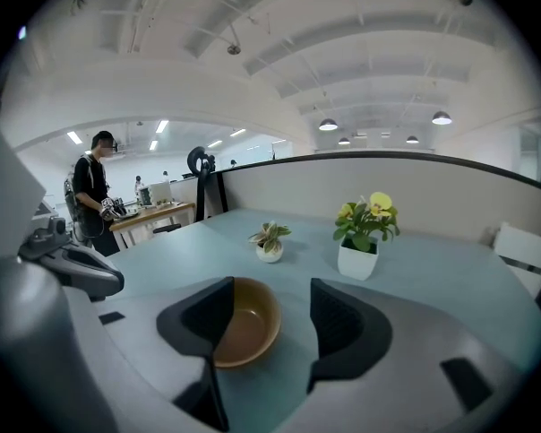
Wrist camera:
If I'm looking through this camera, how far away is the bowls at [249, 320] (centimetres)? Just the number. 16
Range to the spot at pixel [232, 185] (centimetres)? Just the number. 83
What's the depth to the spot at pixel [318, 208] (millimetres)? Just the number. 536
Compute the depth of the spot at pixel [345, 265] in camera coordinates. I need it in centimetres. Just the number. 22
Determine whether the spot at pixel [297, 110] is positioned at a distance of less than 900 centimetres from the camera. yep
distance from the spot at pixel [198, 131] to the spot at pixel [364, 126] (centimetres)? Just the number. 606
